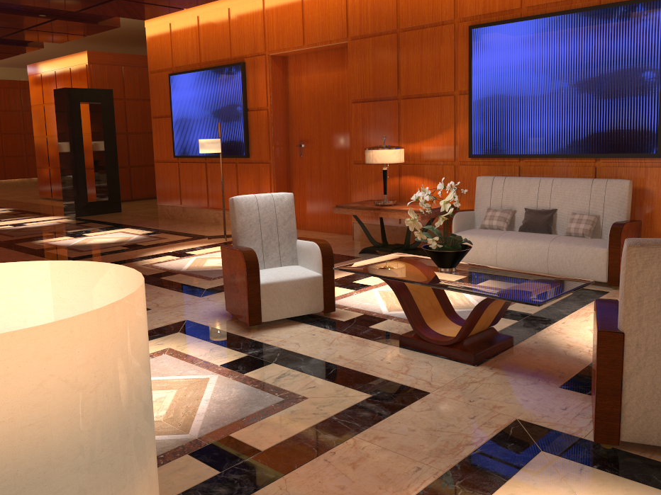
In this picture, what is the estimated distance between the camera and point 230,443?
2978mm

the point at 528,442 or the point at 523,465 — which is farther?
the point at 528,442

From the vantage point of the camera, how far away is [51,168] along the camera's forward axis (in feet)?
52.5

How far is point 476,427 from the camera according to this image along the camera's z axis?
10.1 feet

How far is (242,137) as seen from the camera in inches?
381

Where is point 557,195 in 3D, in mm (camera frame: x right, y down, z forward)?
(2247, -522, 6243)

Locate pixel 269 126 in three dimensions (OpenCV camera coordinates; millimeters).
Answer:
(-909, -1818, 9343)

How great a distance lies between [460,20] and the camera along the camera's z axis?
6.99 metres

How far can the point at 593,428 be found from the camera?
9.46ft

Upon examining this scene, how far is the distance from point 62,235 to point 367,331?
273 inches

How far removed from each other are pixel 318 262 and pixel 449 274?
1158 millimetres

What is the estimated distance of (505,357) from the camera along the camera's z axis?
3997 millimetres

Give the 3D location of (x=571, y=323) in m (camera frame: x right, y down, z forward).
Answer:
(1.77, 0.56, 4.67)

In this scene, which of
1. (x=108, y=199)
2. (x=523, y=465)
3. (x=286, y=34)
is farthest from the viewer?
(x=108, y=199)

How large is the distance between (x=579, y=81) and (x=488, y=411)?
416 cm

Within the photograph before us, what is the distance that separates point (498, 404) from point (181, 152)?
8.62m

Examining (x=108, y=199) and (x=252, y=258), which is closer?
(x=252, y=258)

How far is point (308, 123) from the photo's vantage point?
927cm

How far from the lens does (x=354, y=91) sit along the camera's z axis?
813cm

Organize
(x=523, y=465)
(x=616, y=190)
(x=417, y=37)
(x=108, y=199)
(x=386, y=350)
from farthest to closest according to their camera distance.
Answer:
(x=108, y=199), (x=417, y=37), (x=616, y=190), (x=386, y=350), (x=523, y=465)

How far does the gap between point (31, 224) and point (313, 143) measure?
18.5 ft

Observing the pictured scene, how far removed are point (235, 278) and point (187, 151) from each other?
21.1 ft
